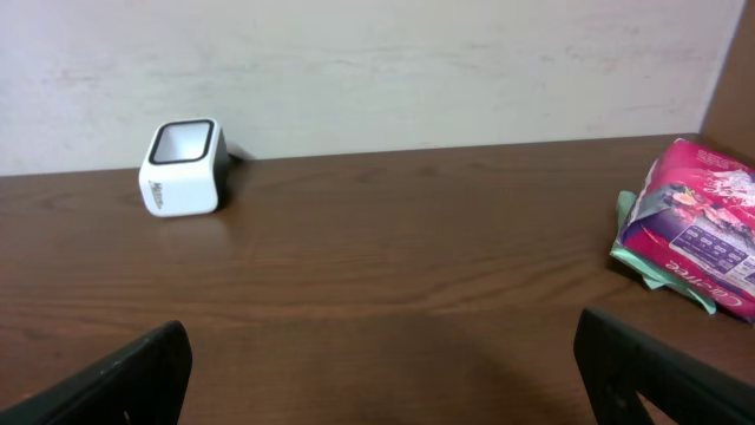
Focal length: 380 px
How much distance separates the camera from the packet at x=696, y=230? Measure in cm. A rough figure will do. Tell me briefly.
That's 28 cm.
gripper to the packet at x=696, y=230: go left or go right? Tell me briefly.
Hmm, right.
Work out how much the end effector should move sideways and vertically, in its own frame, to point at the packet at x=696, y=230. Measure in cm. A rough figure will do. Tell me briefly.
Go 23 cm to the right and 6 cm down.
